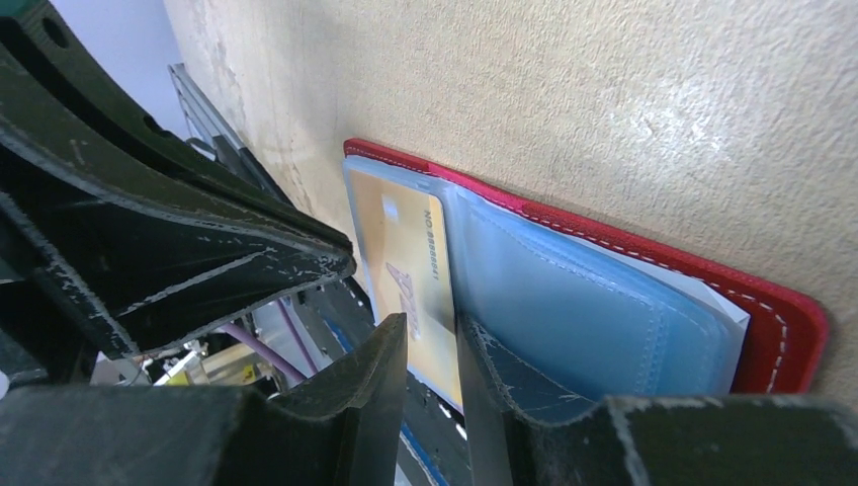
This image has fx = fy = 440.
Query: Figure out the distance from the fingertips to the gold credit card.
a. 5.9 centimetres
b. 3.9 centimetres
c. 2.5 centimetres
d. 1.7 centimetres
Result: b. 3.9 centimetres
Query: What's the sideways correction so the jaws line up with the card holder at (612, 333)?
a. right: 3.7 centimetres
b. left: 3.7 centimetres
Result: a. right: 3.7 centimetres
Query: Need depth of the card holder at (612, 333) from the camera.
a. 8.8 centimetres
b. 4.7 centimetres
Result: a. 8.8 centimetres
